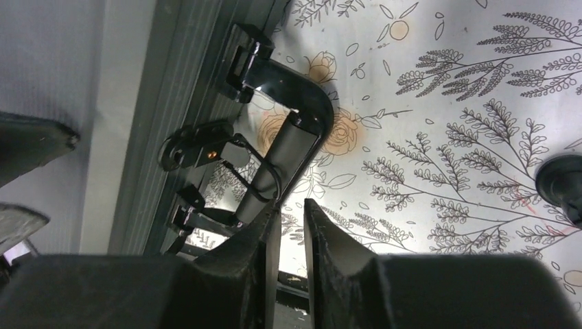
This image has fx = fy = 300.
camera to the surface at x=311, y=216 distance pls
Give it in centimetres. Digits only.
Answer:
11.3
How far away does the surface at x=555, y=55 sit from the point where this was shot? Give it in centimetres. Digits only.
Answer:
12.2
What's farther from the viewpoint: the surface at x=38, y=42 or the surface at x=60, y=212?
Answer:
surface at x=60, y=212
